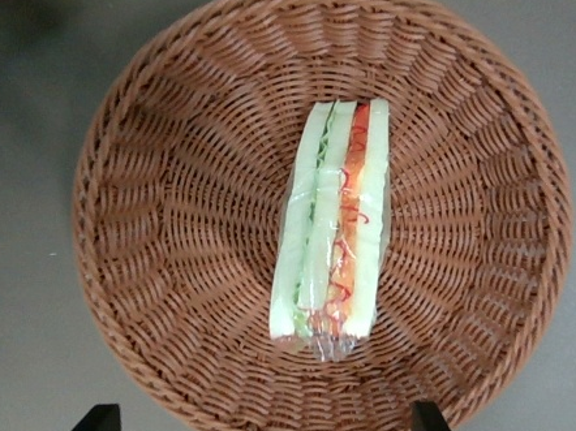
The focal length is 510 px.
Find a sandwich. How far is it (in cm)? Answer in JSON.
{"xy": [334, 225], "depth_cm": 25.1}
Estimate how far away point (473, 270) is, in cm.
34.4
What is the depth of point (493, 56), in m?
0.28
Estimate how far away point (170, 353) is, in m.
0.33
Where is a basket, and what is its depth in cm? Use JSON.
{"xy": [179, 225], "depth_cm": 33.9}
